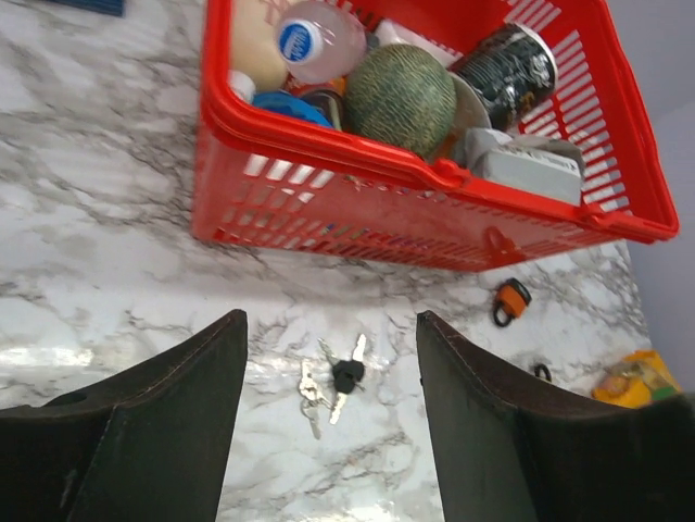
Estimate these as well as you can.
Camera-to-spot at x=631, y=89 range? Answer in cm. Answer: 45 cm.
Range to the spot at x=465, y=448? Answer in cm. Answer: 9 cm.
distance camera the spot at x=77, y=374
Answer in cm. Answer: 34 cm.
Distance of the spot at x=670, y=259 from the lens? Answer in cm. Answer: 80 cm.
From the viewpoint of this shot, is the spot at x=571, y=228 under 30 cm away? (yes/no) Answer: No.
